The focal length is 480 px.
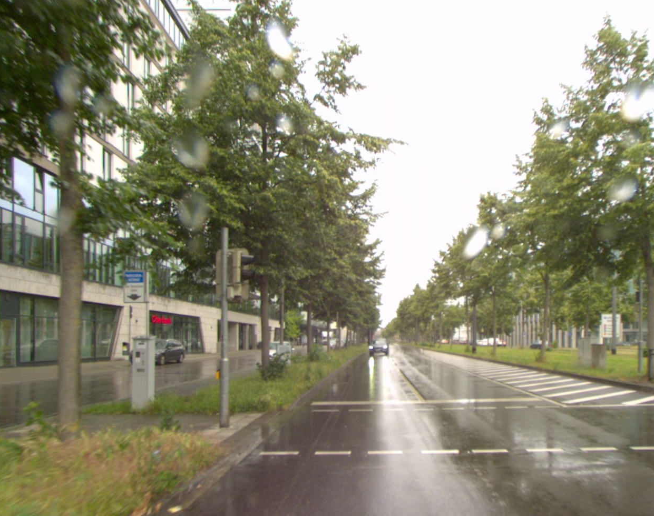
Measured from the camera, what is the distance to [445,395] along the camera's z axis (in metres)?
11.1

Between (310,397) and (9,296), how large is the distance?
17.1 m

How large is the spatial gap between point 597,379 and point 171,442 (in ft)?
40.5

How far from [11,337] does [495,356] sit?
24200mm

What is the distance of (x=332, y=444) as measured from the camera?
23.3ft

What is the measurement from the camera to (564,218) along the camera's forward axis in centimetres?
1493

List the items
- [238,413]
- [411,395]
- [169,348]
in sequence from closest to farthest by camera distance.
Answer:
[238,413]
[411,395]
[169,348]

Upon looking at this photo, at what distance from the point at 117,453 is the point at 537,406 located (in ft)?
24.5

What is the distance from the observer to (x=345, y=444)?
7066mm

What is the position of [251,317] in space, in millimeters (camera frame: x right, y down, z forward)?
(-9385, 8065, 62947)

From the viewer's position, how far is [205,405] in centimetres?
1072

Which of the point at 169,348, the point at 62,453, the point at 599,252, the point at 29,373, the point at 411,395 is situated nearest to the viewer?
the point at 62,453

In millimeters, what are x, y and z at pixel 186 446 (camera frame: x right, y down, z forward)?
(-1815, 2481, 6142)

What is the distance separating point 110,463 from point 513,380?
11.5 meters

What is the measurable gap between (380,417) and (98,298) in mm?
25732

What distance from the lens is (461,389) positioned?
1211 centimetres

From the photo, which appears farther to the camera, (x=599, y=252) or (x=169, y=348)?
(x=169, y=348)

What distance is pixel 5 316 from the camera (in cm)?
2273

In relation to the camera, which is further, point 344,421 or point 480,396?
point 480,396

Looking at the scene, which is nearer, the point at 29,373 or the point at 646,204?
the point at 646,204

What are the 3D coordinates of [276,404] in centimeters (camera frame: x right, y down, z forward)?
(-109, 330, 1053)

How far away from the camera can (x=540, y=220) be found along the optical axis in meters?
15.7

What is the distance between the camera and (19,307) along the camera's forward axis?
77.8ft
